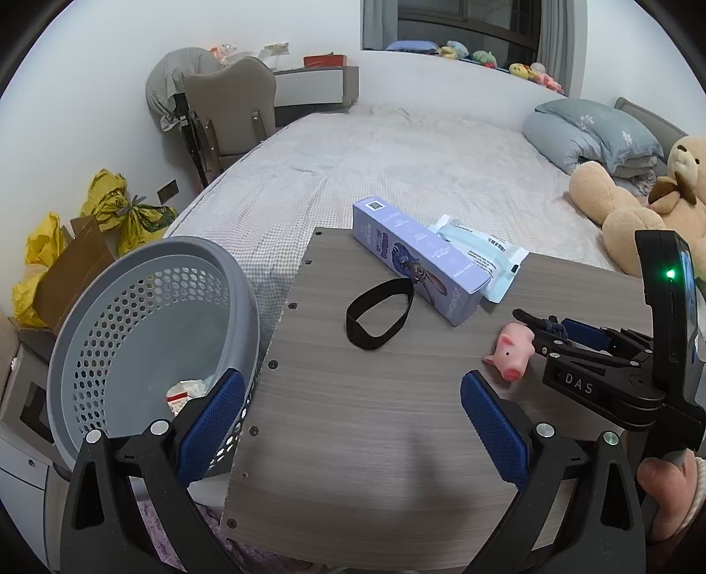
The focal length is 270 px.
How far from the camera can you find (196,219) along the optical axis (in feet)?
1.665

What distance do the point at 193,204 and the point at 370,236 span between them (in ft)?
1.837

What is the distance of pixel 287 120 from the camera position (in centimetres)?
119.3

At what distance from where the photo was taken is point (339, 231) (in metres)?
0.303

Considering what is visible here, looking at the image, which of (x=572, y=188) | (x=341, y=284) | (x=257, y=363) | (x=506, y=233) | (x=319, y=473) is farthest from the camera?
(x=572, y=188)

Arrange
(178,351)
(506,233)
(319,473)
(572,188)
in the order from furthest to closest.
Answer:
(572,188) > (506,233) > (178,351) > (319,473)

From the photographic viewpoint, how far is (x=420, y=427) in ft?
0.532

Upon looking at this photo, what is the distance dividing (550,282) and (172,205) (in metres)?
1.754

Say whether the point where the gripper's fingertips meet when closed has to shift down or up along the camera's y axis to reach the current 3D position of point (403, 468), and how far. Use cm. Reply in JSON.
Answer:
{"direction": "down", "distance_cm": 7.4}

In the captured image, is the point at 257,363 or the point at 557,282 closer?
the point at 257,363

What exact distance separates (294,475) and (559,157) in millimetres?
1400

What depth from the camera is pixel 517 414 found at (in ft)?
0.242

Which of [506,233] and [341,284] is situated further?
[506,233]

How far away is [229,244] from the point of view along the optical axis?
1.459 ft

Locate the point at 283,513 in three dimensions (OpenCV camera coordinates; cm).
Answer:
(-4.3, 13.4, 12.2)

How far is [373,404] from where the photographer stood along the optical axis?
0.571 feet

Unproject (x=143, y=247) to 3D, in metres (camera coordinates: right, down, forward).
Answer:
(-0.240, -0.055, 0.238)

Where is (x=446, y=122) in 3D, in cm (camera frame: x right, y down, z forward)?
(48.0, -89.4, 113.2)

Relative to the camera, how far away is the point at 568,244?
0.467 meters

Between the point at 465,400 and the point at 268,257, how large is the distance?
388 millimetres

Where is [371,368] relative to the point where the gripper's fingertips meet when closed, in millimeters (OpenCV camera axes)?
(13, 19, 62)

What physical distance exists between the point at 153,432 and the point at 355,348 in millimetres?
160

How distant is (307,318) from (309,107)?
1.377 metres

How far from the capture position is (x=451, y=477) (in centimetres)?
13.7

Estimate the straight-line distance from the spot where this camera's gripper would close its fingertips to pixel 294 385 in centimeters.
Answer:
7.4

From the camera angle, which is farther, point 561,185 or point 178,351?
point 561,185

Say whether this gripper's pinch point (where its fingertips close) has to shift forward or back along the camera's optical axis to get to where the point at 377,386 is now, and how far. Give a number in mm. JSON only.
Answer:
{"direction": "forward", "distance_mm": 53}
